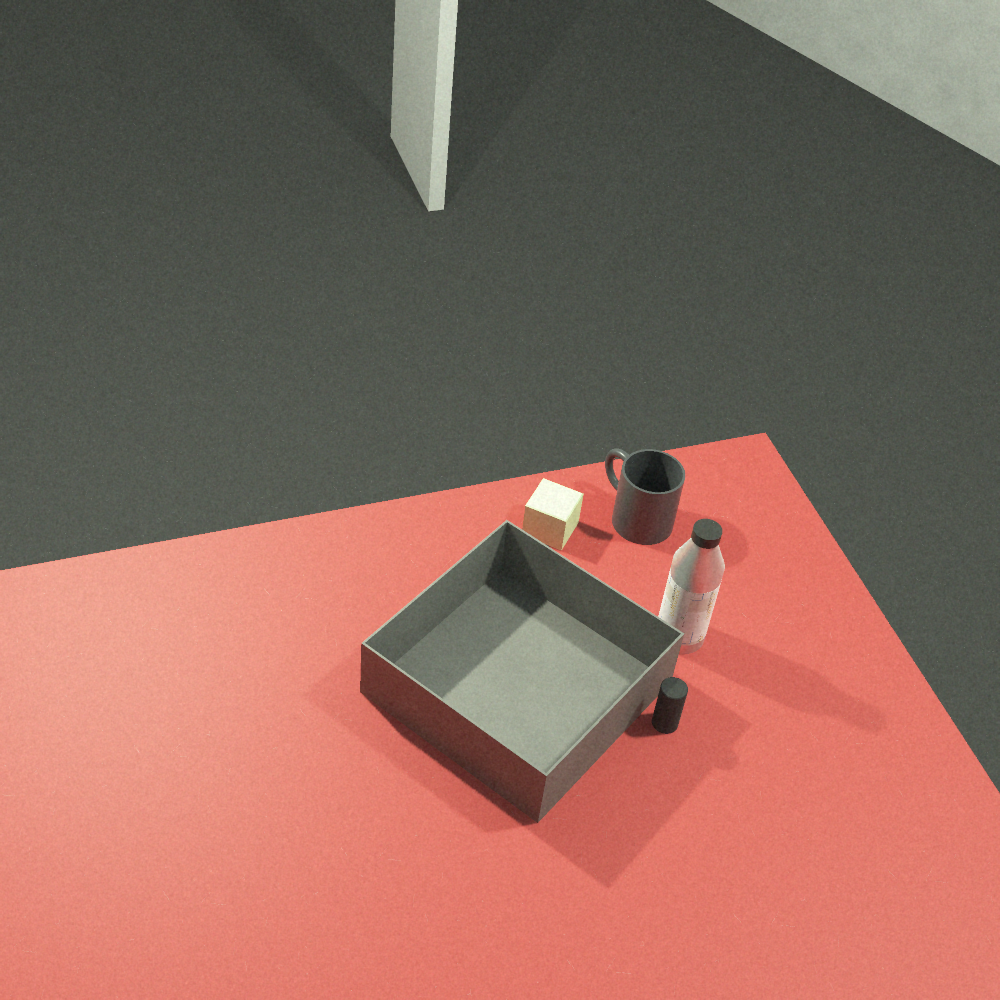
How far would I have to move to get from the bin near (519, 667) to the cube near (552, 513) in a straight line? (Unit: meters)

0.19

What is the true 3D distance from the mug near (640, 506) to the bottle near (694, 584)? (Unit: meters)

0.17

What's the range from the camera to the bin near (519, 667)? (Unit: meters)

1.58

